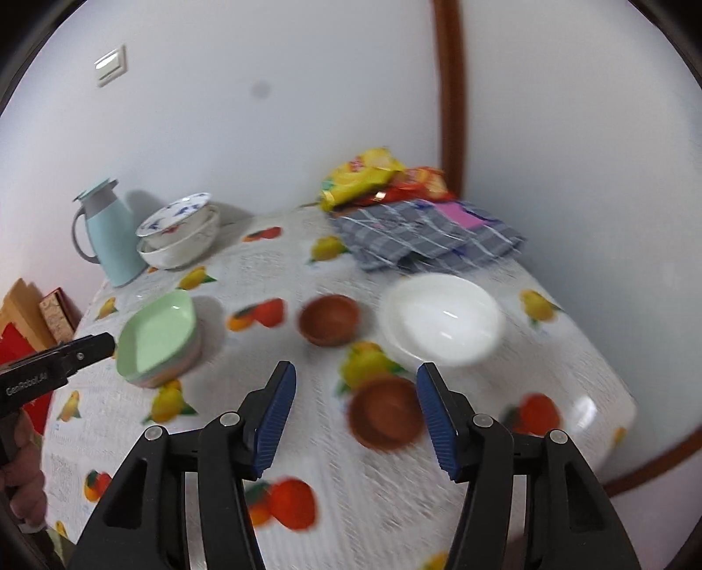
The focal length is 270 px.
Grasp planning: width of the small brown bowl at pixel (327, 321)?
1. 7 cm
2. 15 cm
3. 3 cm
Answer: 1
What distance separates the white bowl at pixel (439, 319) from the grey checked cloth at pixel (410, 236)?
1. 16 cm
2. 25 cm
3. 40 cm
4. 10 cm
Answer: 1
